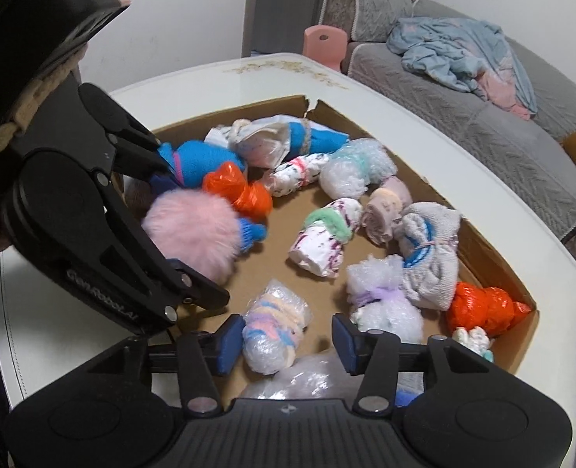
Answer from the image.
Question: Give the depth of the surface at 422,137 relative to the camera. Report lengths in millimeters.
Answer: 388 mm

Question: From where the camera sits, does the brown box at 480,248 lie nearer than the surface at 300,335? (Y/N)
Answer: N

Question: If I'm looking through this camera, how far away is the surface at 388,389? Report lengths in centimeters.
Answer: 6.0 cm

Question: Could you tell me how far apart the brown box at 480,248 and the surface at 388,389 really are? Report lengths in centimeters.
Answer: 19.1 cm

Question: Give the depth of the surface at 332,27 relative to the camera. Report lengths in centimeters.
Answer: 95.8 cm

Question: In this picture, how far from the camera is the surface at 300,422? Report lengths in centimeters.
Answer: 4.9 cm

